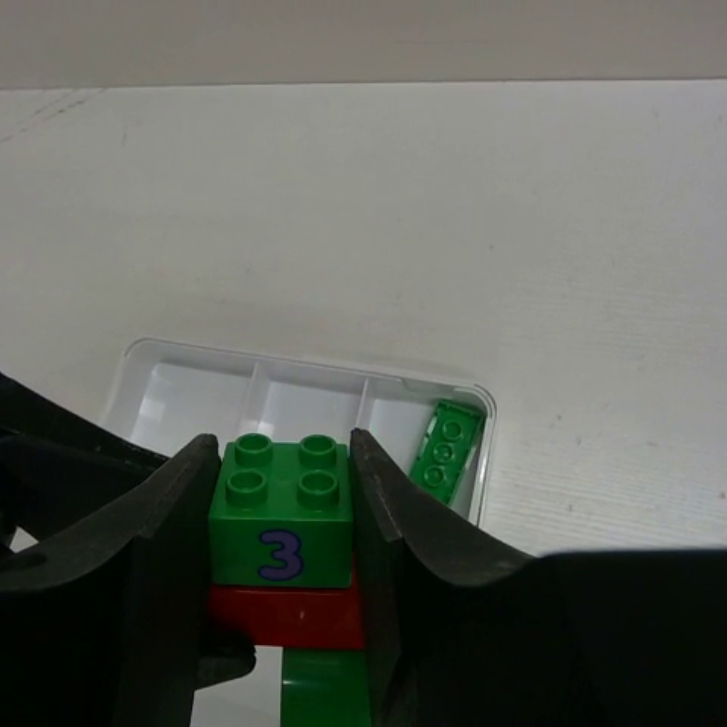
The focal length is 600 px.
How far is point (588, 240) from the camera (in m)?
0.43
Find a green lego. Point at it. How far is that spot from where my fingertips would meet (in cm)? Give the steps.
Where the fingertips would meet: pixel (284, 445), depth ≈ 14.9 cm
Green lego: pixel (280, 515), depth ≈ 12.2 cm
Forward = object depth - fingertip depth = 12.2 - 14.9 = -2.7 cm
Right of the fingertips ≈ 0.0 cm
Down from the fingertips ≈ 1.1 cm
Total distance = √(forward² + right² + down²) = √((-2.7)² + 0.0² + 1.1²) = 2.9 cm
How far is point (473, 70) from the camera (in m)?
0.50
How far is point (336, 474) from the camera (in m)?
0.14
